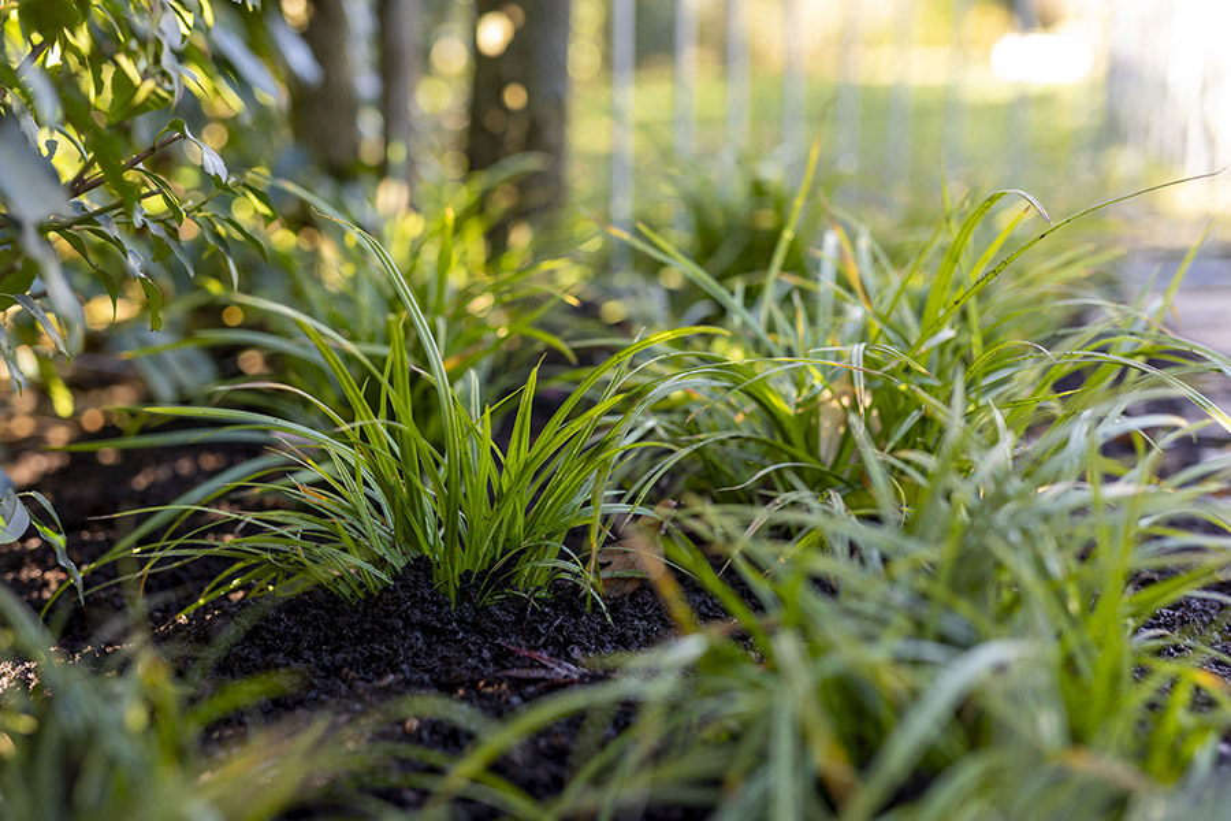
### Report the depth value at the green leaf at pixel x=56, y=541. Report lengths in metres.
Approximately 0.799 metres.

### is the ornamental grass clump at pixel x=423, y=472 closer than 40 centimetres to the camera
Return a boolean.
false

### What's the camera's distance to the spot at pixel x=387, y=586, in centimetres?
Depth: 86.5 centimetres.

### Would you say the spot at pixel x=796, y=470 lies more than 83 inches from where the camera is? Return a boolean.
false

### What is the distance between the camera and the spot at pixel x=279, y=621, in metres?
About 0.858 metres from the camera.

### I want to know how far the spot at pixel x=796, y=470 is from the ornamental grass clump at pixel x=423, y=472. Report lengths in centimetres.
About 25.2 centimetres.

